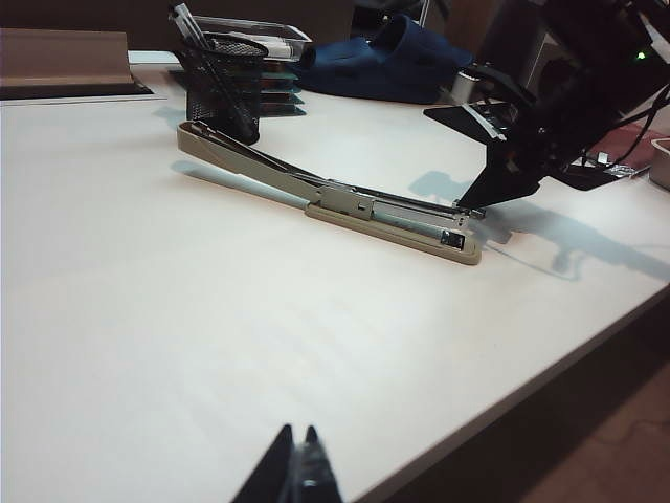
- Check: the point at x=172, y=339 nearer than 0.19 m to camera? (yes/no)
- No
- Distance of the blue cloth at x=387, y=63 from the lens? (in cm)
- 74.7 cm
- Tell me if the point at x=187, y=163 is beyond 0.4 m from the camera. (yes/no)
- Yes
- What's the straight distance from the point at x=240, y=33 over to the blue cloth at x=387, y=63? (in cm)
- 22.8 cm
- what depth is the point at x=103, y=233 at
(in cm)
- 36.1 cm
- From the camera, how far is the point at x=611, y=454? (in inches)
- 38.3 in
